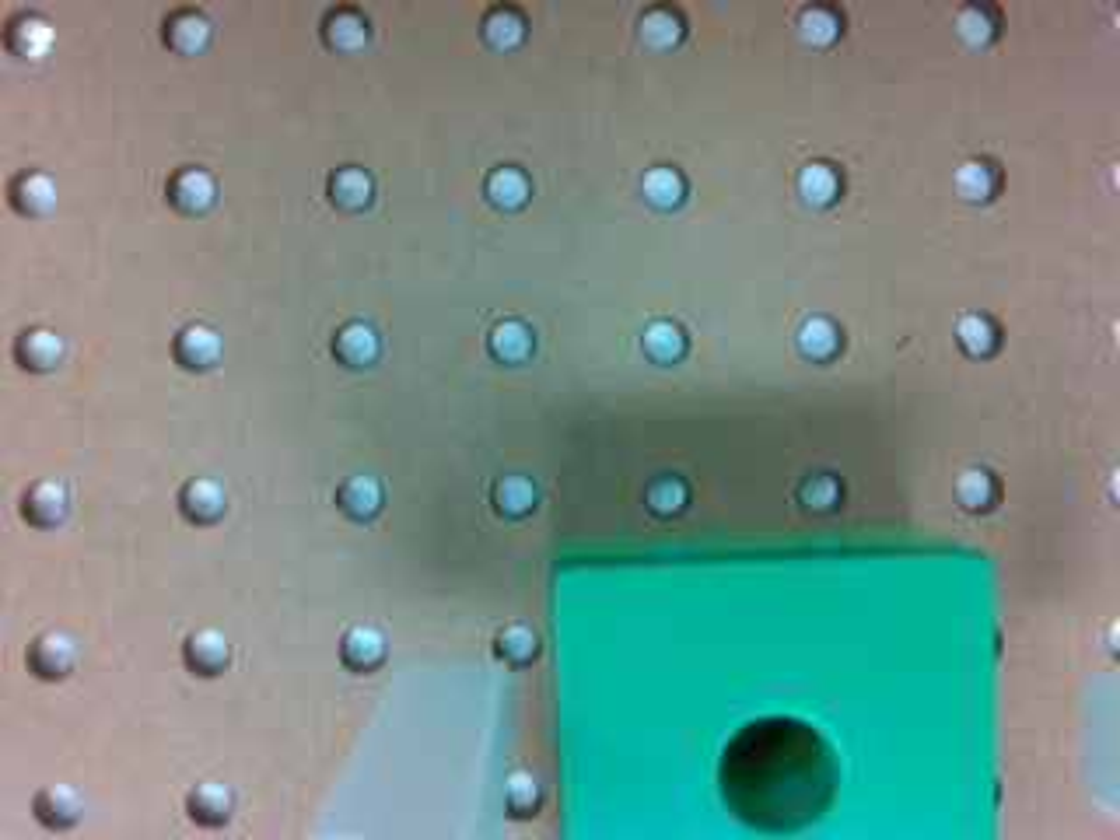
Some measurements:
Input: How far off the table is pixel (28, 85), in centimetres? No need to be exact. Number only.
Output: 0
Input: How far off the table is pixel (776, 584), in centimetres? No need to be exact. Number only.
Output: 3
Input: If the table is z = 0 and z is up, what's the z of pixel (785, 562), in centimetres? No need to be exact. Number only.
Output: 3
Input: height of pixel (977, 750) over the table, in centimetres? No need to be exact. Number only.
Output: 3
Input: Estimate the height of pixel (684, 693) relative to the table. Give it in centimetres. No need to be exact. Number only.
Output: 3
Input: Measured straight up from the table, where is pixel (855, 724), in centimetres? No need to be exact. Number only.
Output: 3
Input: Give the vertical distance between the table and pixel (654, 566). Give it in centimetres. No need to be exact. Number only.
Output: 3
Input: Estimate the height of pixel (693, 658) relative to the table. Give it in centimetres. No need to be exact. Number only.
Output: 3
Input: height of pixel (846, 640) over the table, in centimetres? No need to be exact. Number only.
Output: 3
